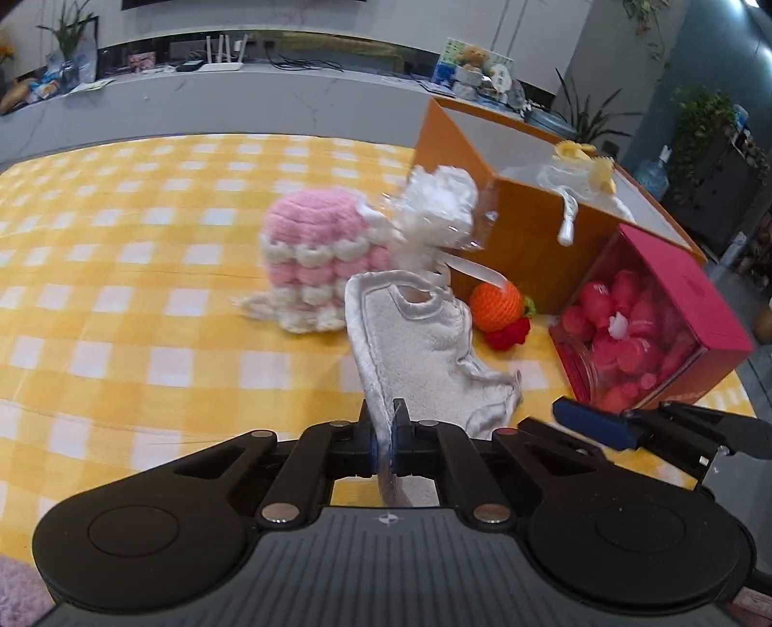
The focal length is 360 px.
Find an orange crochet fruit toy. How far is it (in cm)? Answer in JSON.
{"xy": [494, 307], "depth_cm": 24.4}
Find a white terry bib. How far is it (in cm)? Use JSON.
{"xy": [414, 353], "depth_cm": 19.6}
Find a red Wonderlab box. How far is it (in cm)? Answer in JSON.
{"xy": [647, 332], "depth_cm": 20.1}
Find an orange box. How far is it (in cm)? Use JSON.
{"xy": [531, 227], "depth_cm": 23.4}
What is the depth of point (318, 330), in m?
0.228
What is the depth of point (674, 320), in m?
0.175
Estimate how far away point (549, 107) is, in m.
1.688
